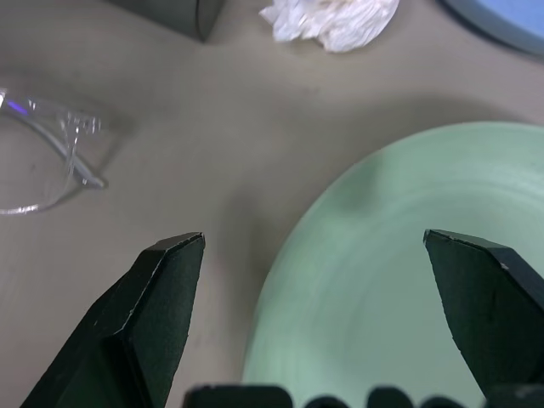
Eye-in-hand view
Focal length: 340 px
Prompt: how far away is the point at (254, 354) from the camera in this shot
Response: 128 millimetres

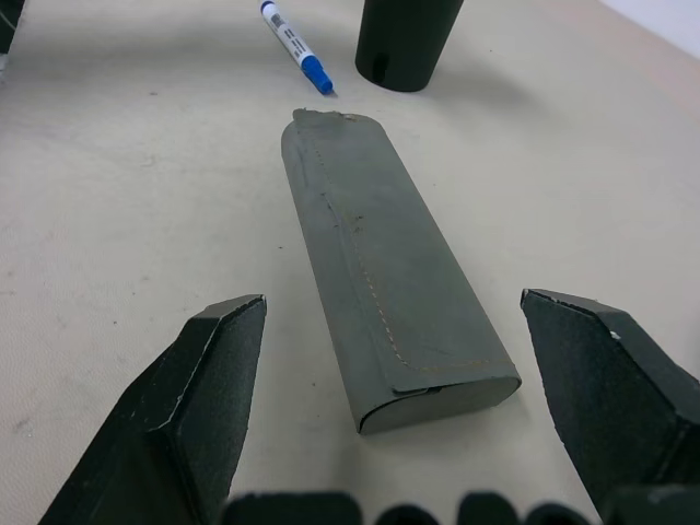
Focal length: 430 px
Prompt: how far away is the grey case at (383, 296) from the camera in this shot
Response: 144 millimetres

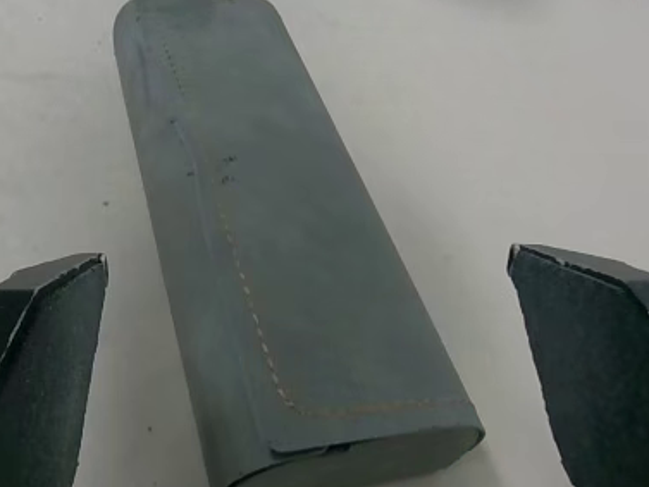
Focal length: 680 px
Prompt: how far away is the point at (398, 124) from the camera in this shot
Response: 230 millimetres

